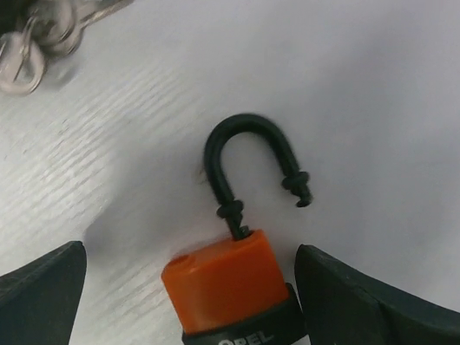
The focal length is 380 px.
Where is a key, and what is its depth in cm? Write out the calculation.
Pixel: (16, 66)
Opposite edges: (8, 33), (23, 94)
Size in the image = √((23 − 8)² + (94 − 33)²) = 63 px
Actual size ≈ 1.9 cm
Distance from the camera = focal length × actual size / size in the image = 380 × 1.9 / 63 = 11.5 cm
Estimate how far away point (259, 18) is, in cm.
12.9
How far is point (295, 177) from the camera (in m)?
0.138
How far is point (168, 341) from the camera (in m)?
0.166
